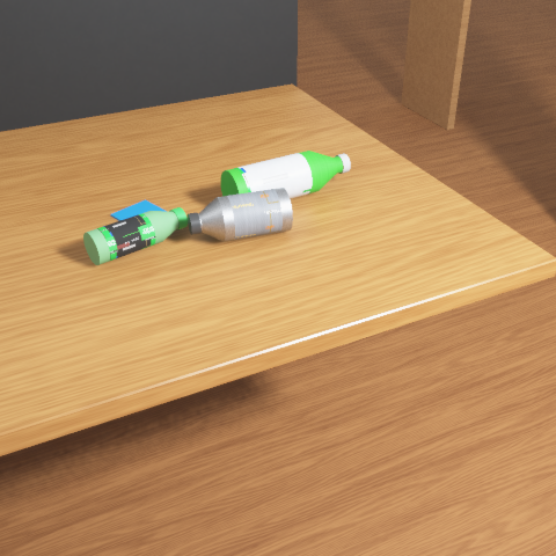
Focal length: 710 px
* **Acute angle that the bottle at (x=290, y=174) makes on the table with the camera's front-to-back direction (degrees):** 61
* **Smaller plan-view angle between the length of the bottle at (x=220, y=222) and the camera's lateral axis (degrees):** 18
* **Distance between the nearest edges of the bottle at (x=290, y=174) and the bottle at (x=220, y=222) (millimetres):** 10
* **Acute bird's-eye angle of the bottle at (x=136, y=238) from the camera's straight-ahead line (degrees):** 53
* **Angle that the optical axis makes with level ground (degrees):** 34
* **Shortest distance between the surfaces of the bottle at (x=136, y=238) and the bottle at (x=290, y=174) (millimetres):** 83
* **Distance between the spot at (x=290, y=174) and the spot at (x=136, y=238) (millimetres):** 256
